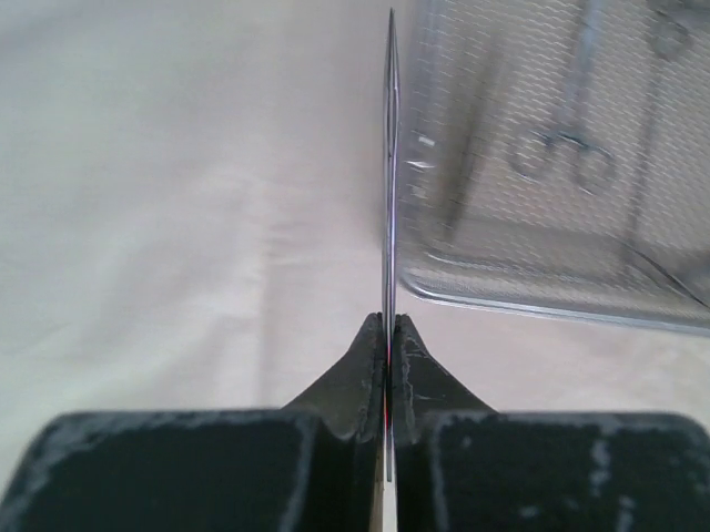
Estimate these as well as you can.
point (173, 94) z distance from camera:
277 millimeters.
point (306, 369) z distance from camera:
293 millimeters.
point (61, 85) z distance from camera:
271 millimeters.
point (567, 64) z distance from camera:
296 millimeters.
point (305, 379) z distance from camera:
293 millimeters.
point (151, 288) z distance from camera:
282 millimeters.
